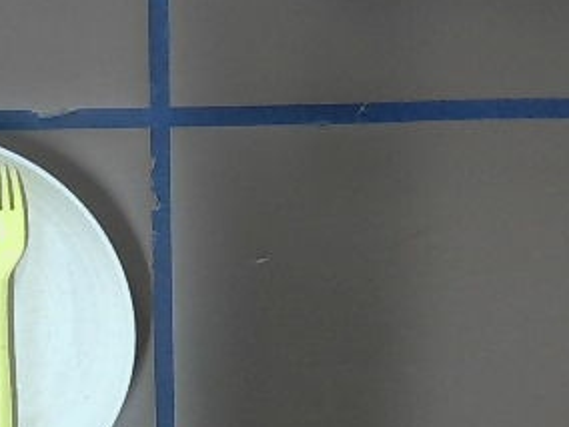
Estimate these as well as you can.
The surface at [79, 339] appears at a camera distance of 47.5 centimetres.
Straight-line distance, the surface at [47, 299] to the surface at [525, 349]: 25.0 centimetres.
The surface at [477, 363] appears at a camera distance of 50.0 centimetres.
The distance between the camera and the surface at [277, 89] comes out to 47.0 centimetres.
The actual distance between the surface at [73, 423] and the surface at [277, 89] is close to 20.0 centimetres.
